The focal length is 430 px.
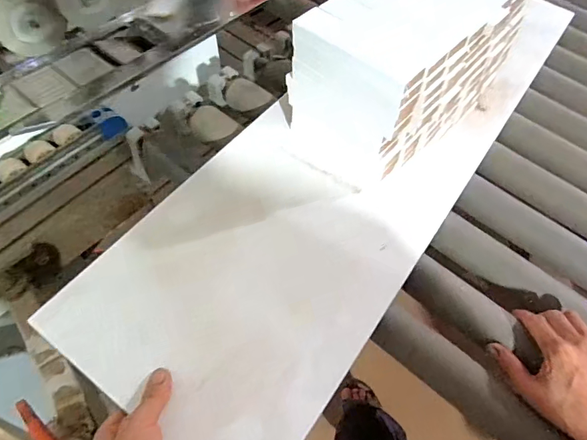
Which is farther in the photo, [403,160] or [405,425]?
[405,425]

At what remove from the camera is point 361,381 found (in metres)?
1.213

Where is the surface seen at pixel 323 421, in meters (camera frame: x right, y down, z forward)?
(0.078, 0.511, 1.125)

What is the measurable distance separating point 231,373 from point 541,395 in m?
0.313

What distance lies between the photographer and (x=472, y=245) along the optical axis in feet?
1.798

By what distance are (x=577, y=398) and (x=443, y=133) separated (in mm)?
359

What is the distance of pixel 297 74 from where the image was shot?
0.524 m

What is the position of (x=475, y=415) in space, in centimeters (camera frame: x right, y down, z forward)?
(19.0, 20.4, 45.0)

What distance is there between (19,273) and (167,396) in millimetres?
428

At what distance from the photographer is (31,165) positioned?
1.996ft

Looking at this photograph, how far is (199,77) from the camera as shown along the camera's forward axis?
0.827m

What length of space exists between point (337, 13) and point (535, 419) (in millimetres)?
482

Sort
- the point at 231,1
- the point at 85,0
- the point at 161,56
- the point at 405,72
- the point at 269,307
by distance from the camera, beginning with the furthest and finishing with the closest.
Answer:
the point at 231,1 > the point at 161,56 > the point at 85,0 > the point at 269,307 > the point at 405,72

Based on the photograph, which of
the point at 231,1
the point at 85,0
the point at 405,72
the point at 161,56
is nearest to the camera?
the point at 405,72

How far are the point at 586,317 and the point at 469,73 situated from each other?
32.8 cm

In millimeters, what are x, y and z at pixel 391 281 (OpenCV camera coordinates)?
(113, 70, 497)

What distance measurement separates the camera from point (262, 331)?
0.469 metres

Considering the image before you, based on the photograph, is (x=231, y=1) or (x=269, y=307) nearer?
(x=269, y=307)

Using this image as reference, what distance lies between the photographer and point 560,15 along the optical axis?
2.659ft

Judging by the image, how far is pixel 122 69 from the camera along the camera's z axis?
704mm

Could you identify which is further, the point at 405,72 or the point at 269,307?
the point at 269,307

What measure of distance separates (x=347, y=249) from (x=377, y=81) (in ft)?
0.653

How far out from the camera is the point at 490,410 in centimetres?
44.1
